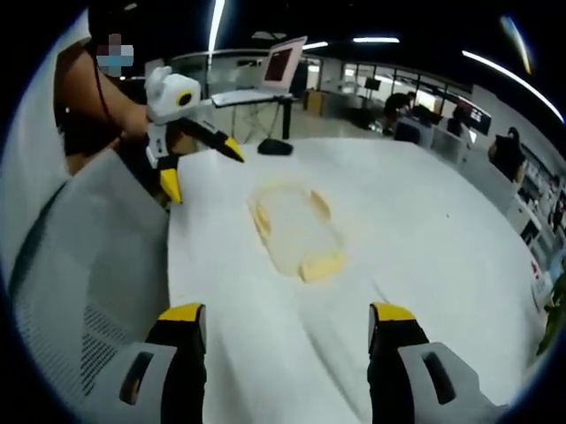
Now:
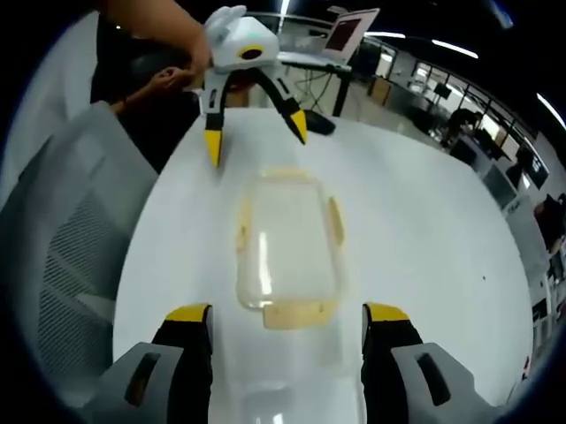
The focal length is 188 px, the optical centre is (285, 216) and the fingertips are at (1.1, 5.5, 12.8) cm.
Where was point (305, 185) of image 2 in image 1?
[289, 191]
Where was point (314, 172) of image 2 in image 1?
[292, 183]
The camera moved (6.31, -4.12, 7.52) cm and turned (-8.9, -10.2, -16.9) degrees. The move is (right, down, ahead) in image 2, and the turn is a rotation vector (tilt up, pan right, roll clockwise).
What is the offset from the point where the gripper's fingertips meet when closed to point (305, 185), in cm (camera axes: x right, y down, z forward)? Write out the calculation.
In image 1: (289, 191)
Lens distortion: small
Without the rotation = (289, 191) rotated by (8.9, 10.2, 16.9) degrees = (335, 167)
Parallax in x = 335 - 305 = 30 px
Pixels from centre = 335 - 285 = 50 px
Depth = (focal length * move right - pixels from centre * move ahead) / parallax = (188 * 6.31 - 50 * 7.52) / 30 = (1186.28 - 376) / 30 = 810.28 / 30 = 27.0 cm
Right of the camera ≈ 2.9 cm
Down from the camera ≈ -4.7 cm
From the fingertips = (right, down, depth) - fingertips = (2.9, -4.7, 27.0) - (1.1, 5.5, 12.8) = (1.8, -10.2, 14.2) cm
Between the fingers? no
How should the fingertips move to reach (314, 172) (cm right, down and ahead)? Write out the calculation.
In image 1: (292, 183)
Lens distortion: small
Without the rotation = (292, 183) rotated by (8.9, 10.2, 16.9) degrees = (341, 160)
Parallax in x = 341 - 314 = 27 px
Pixels from centre = 341 - 285 = 56 px
Depth = (focal length * move right - pixels from centre * move ahead) / parallax = (188 * 6.31 - 56 * 7.52) / 27 = (1186.28 - 421.12) / 27 = 765.16 / 27 = 28.3 cm
Right of the camera ≈ 4.5 cm
Down from the camera ≈ -6.9 cm
From the fingertips = (right, down, depth) - fingertips = (4.5, -6.9, 28.3) - (1.1, 5.5, 12.8) = (3.4, -12.4, 15.5) cm
Between the fingers? no
